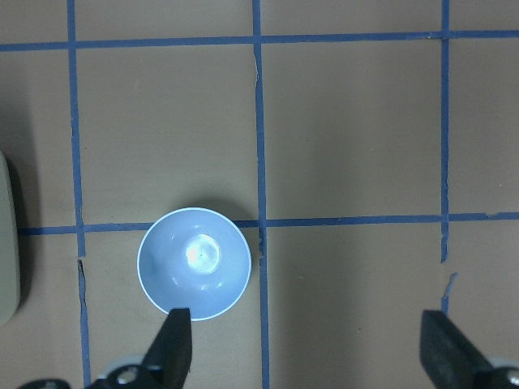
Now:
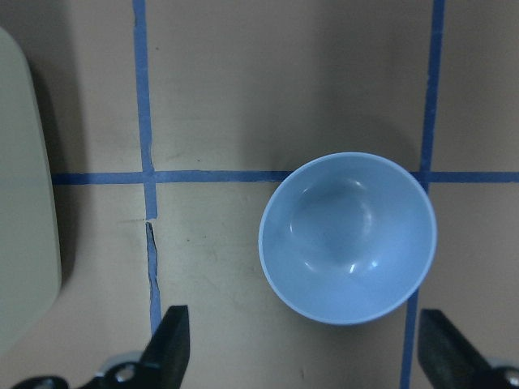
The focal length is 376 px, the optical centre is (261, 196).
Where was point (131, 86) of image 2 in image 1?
[69, 171]
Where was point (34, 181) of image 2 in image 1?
[4, 232]
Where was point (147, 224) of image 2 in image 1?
[79, 260]
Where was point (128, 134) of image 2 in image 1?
[67, 201]
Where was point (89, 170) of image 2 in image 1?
[42, 225]
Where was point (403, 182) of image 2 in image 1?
[229, 226]
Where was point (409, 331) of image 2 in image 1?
[265, 335]
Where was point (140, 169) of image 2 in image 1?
[74, 224]
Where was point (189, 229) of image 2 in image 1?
[106, 263]
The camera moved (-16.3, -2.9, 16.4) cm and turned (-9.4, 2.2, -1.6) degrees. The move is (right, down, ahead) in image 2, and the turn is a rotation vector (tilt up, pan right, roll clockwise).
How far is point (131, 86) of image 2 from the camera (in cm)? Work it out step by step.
Same point in image 1: (69, 171)
Lens distortion: small
With the camera's turn undone = (69, 171) rotated by (9.4, -2.2, 1.6) degrees = (47, 101)
Parallax in x = 47 - 131 = -84 px
Pixels from centre = 47 - 261 = -214 px
Depth = (focal length * move right - pixels from centre * move ahead) / parallax = (376 * (-16.3) - (-214) * 16.4) / (-84) = (-6128.8 - (-3509.6)) / (-84) = -2619.2 / (-84) = 31.2 cm
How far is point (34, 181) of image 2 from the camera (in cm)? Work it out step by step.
Same point in image 1: (4, 232)
Lens distortion: small
With the camera's turn undone = (4, 232) rotated by (9.4, -2.2, 1.6) degrees = (-18, 163)
Parallax in x = -18 - 34 = -52 px
Pixels from centre = -18 - 261 = -279 px
Depth = (focal length * move right - pixels from centre * move ahead) / parallax = (376 * (-16.3) - (-279) * 16.4) / (-52) = (-6128.8 - (-4575.6)) / (-52) = -1553.2 / (-52) = 29.9 cm
